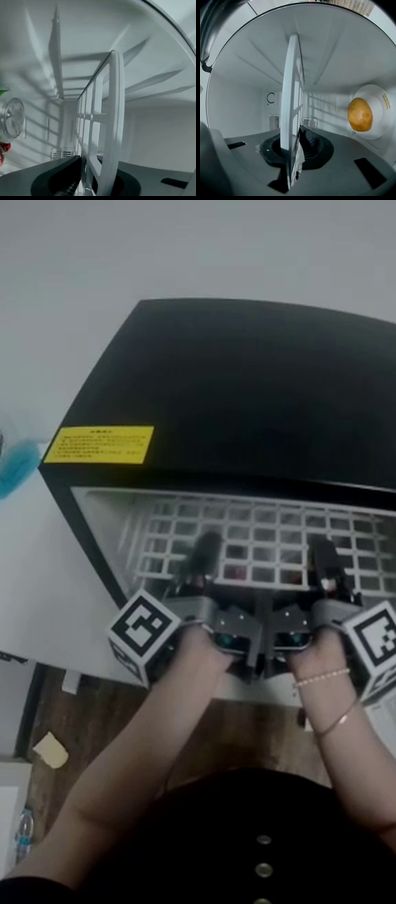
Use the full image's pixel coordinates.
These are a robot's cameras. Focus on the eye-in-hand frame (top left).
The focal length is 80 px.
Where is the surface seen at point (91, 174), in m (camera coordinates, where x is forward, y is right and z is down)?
(0.067, -0.004, 0.080)

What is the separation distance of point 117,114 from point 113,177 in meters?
0.04

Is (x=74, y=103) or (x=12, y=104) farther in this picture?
(x=74, y=103)

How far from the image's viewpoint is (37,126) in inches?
6.67

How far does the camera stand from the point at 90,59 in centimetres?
7.2

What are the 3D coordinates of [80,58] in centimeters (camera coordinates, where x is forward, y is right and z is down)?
(7.1, -1.4, -3.4)

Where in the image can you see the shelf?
[98, 137]

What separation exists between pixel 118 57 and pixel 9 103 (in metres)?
0.11

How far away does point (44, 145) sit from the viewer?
166 mm

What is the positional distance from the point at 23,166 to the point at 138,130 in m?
0.34

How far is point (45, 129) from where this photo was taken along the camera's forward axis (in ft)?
0.58

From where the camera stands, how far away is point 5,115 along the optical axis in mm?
53

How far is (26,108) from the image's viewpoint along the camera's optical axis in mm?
165

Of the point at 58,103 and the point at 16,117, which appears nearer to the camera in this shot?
the point at 16,117

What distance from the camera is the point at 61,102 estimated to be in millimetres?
204

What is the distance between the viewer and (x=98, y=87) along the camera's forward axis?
8.6 cm

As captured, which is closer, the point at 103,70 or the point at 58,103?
the point at 103,70

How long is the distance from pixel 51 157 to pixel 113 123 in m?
0.22
